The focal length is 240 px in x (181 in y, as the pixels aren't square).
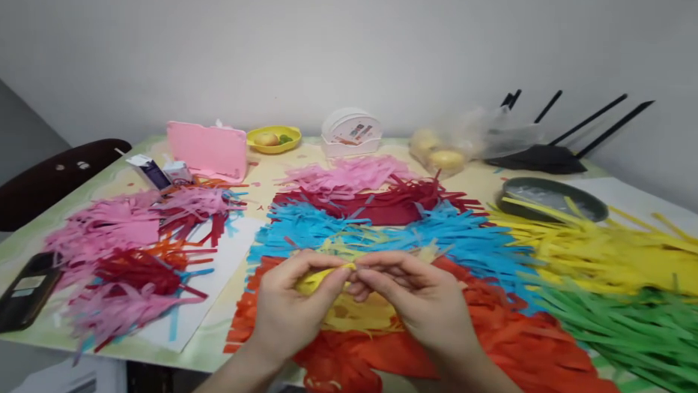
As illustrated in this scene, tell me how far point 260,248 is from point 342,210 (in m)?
0.205

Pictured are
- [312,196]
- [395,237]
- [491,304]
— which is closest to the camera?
[491,304]

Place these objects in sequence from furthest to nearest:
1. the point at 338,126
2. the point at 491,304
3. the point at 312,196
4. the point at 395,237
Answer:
the point at 338,126, the point at 312,196, the point at 395,237, the point at 491,304

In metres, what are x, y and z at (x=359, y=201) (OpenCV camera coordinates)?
(0.020, 0.015, 0.593)

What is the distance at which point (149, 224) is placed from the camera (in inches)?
17.37

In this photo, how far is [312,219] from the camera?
1.615ft

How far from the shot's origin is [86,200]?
19.23 inches

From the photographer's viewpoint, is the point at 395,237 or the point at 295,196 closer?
the point at 395,237

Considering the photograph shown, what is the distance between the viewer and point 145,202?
1.577ft

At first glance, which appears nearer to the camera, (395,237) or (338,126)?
(395,237)

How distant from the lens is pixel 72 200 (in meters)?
0.477

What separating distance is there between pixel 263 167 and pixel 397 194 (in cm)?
38.4

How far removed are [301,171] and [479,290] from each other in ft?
1.512

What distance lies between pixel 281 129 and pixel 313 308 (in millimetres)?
748

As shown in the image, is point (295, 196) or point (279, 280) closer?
point (279, 280)

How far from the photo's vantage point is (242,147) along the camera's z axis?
55.1 centimetres

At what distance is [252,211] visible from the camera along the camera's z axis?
1.748 feet

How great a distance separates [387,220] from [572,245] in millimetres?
317

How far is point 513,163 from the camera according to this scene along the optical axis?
815 millimetres

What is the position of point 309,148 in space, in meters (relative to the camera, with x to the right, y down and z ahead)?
(-0.132, -0.218, 0.785)

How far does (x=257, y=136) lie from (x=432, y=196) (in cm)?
54.6

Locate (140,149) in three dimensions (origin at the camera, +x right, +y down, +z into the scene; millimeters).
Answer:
(-758, -229, 705)

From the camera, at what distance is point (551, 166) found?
2.735ft
